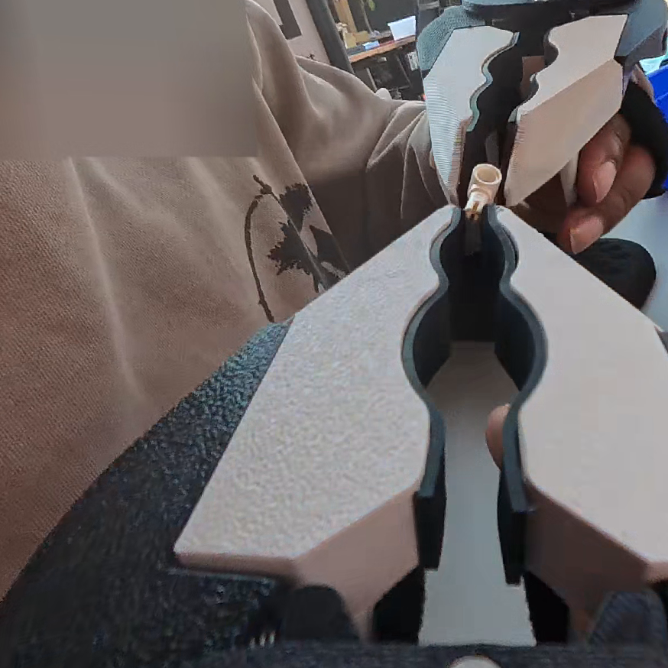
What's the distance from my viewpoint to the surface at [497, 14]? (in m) Maybe 0.216 m.
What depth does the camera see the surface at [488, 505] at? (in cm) Close to 28.5 cm.
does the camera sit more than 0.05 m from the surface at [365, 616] yes
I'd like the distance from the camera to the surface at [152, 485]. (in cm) 8.0 cm, roughly.
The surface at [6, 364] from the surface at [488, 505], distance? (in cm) Just about 19.4 cm.
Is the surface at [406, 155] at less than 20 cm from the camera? no
